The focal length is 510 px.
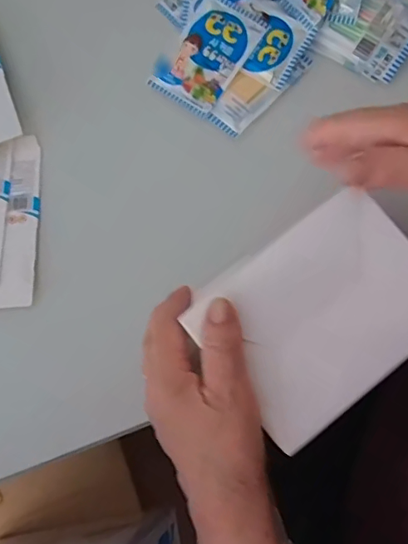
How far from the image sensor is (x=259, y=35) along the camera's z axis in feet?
1.467

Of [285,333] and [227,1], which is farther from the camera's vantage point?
[227,1]

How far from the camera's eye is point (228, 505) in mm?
267

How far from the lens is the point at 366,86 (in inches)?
17.47

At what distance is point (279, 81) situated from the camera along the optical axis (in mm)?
444

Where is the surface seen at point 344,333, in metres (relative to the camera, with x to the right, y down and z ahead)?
(0.087, 0.038, 0.307)

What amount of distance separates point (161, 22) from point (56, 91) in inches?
4.62

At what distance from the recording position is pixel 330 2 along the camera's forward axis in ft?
1.408

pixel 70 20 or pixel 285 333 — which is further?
pixel 70 20

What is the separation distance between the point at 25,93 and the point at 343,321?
1.170 feet

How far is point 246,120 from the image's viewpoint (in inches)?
17.37

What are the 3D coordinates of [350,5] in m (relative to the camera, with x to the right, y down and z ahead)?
(0.127, -0.229, 0.435)

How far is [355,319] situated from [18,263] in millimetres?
278

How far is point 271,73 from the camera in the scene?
443mm

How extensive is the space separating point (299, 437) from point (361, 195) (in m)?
0.150

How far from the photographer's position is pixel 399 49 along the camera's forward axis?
0.429m

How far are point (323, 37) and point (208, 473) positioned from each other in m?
0.374

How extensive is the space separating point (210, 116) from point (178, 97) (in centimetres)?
3.4

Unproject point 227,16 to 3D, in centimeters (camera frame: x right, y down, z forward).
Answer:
(2.2, -22.5, 45.1)

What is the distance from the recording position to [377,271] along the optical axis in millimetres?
309
